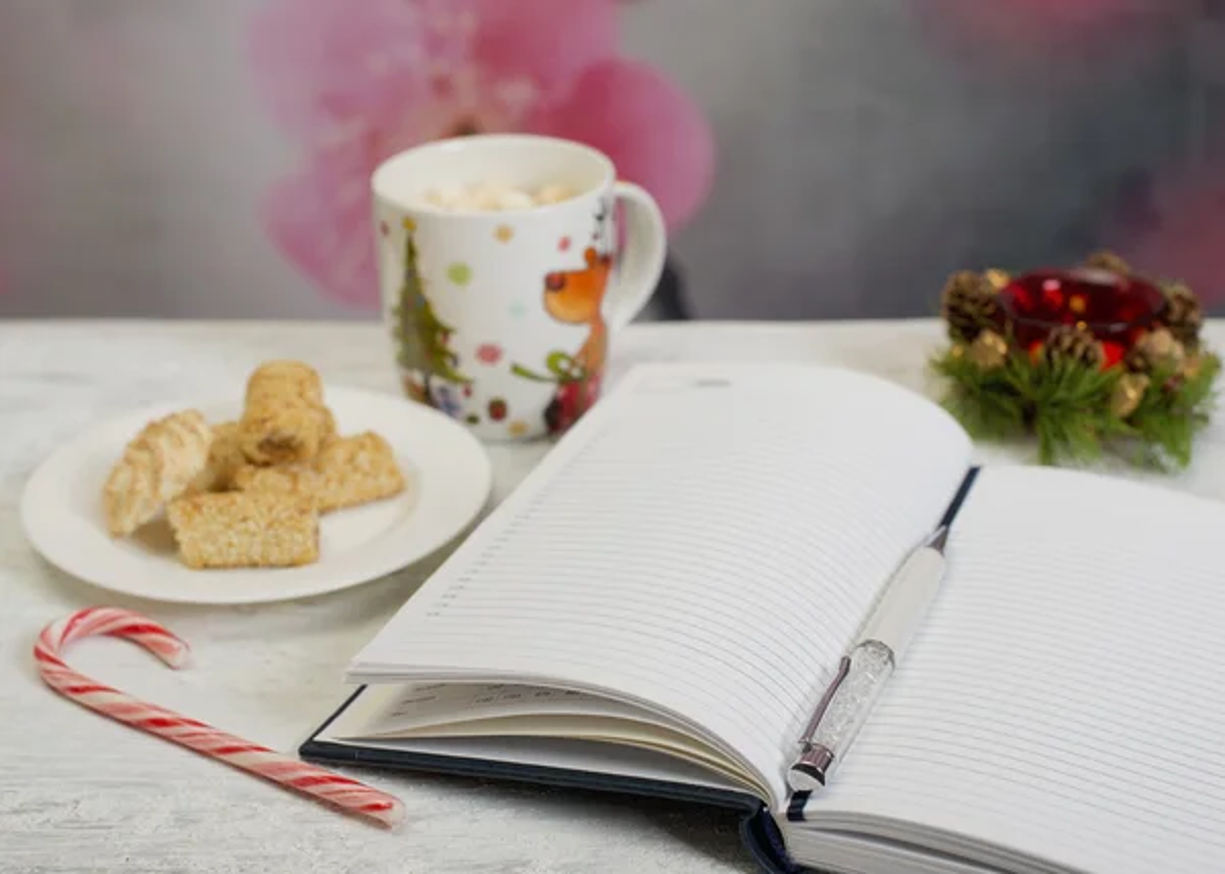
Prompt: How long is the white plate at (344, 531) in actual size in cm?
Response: 16.4 cm

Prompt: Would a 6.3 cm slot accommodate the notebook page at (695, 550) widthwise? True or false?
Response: False

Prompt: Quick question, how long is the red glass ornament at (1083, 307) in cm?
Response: 6.5 cm

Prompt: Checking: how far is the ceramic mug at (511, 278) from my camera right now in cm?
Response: 87.3 cm

